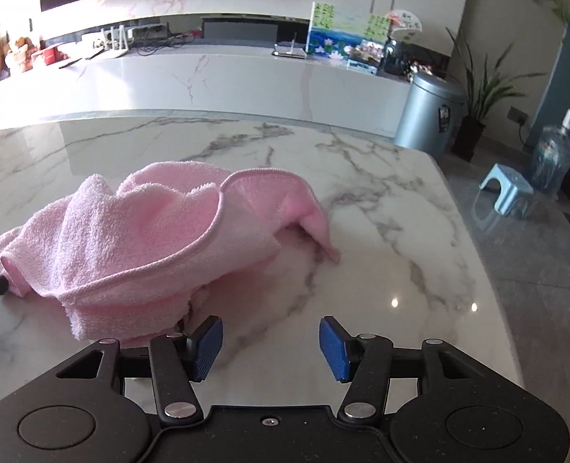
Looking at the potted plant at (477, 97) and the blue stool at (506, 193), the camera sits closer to the blue stool.
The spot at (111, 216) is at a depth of 14.0 cm.
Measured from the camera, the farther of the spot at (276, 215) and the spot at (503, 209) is the spot at (503, 209).
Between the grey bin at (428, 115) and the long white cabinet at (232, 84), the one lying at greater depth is the long white cabinet.
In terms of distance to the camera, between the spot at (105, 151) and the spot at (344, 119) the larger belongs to the spot at (344, 119).
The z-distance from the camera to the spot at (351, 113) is 130.9 cm.
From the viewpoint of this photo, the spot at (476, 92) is 122.7 cm away.
